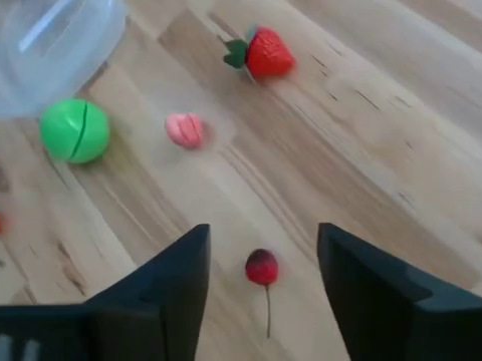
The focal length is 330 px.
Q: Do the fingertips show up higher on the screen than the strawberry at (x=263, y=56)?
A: No.
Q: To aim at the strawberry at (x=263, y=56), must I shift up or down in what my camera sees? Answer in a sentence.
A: For the fingers to point right at the strawberry at (x=263, y=56), the wrist-cam view says move up.
